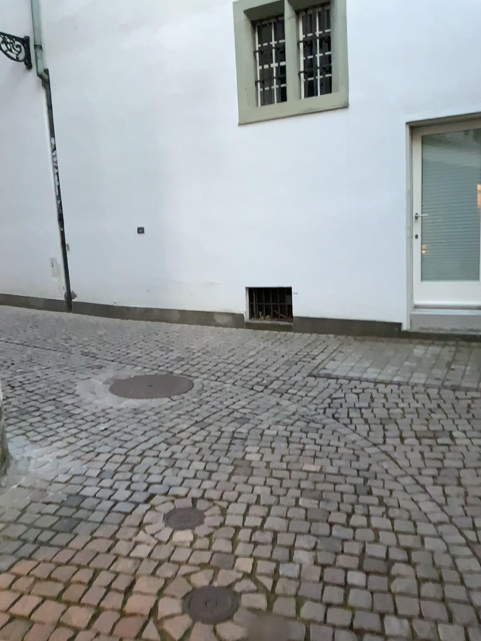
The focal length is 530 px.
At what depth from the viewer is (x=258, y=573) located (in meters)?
2.12

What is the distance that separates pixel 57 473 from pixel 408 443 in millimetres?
2101

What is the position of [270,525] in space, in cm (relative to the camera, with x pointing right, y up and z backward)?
(14, -98, -246)

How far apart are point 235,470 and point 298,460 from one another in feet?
1.28

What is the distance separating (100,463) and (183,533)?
2.97 feet

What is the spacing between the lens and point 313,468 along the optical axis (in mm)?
3051

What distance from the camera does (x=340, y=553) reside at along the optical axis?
225 centimetres

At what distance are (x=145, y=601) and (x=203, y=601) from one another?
0.70 feet

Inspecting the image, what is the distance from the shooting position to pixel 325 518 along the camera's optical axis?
252 cm

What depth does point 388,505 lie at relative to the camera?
104 inches

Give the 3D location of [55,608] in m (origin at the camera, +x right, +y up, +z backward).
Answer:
(-0.67, -1.07, -1.94)

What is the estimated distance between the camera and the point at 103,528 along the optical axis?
245 centimetres

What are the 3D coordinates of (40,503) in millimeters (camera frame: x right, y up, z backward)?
(-997, -950, -2670)

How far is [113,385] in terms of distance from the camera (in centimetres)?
463

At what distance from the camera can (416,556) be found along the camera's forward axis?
2.24 meters

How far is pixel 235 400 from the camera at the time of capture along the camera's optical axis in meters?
4.27
